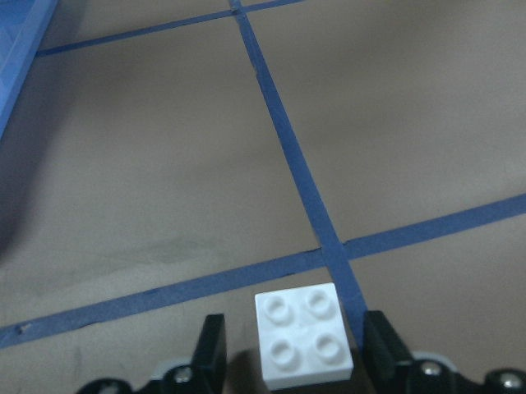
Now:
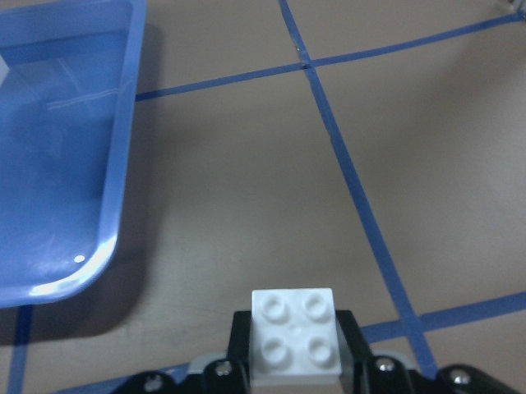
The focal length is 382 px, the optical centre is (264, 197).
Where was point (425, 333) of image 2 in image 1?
[350, 261]
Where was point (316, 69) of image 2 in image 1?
[248, 14]
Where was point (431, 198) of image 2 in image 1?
[365, 122]
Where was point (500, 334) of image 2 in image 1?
[443, 257]
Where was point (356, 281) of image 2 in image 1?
[271, 210]
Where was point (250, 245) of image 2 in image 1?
[151, 182]
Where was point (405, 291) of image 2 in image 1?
[329, 217]
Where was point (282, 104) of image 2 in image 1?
[206, 47]
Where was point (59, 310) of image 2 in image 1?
out of view
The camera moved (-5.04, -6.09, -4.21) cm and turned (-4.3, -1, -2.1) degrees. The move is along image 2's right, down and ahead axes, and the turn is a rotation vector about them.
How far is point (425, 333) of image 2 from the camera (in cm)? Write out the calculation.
Match in image 1: (350, 261)
Lens distortion: small
With the camera's turn undone = (350, 261) rotated by (4.3, 1, 2.1) degrees = (354, 235)
Parallax in y = 235 - 333 = -98 px
Pixels from centre = 235 - 197 = 38 px
Depth = (focal length · move down - pixels from centre · move ahead) / parallax = (382 · (-6.09) - 38 · (-4.21)) / (-98) = (-2326.38 - (-159.98)) / (-98) = -2166.4 / (-98) = 22.1 cm
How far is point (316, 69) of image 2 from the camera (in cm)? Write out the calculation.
Match in image 1: (248, 14)
Lens distortion: small
With the camera's turn undone = (248, 14) rotated by (4.3, 1, 2.1) degrees = (262, -23)
Parallax in y = -23 - 69 = -92 px
Pixels from centre = -23 - 197 = -220 px
Depth = (focal length · move down - pixels from centre · move ahead) / parallax = (382 · (-6.09) - (-220) · (-4.21)) / (-92) = (-2326.38 - 926.2) / (-92) = -3252.58 / (-92) = 35.4 cm
